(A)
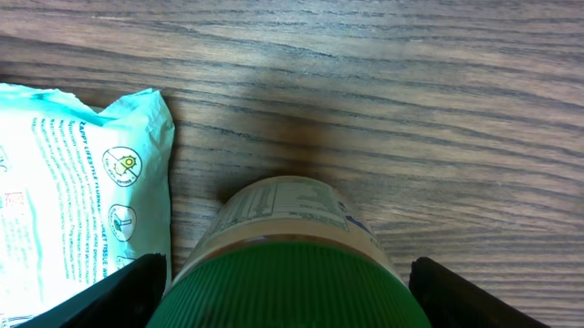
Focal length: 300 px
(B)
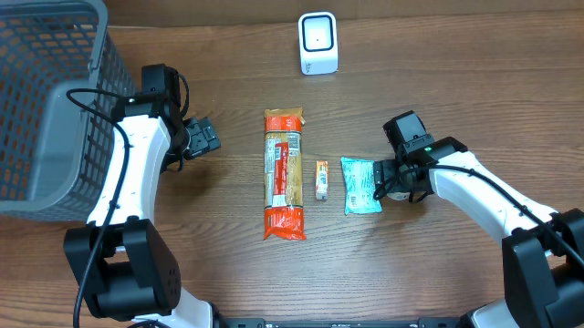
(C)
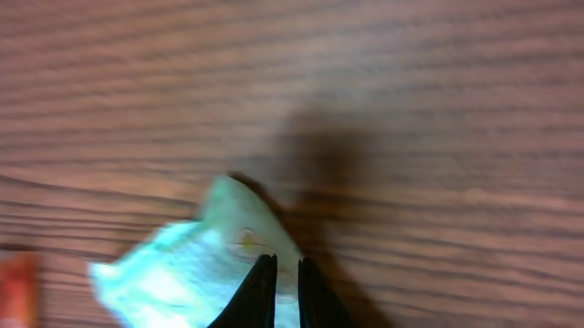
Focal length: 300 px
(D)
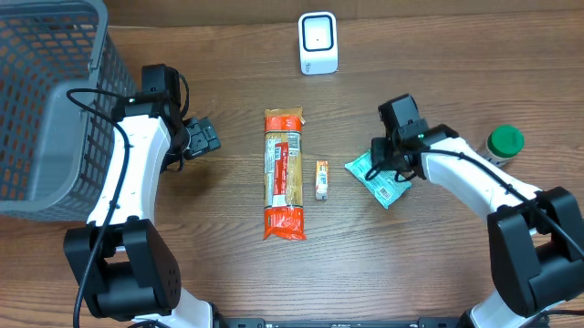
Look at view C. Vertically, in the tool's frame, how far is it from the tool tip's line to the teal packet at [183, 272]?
Down 2.0 centimeters.
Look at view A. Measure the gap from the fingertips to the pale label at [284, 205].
2.2 centimeters.
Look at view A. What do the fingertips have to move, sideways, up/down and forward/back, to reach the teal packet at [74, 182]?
Left 7.1 centimeters, then up 2.5 centimeters, then forward 1.4 centimeters.
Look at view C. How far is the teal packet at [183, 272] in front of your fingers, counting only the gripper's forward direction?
1.9 centimeters.
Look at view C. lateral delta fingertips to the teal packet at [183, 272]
Left 4.3 centimeters.
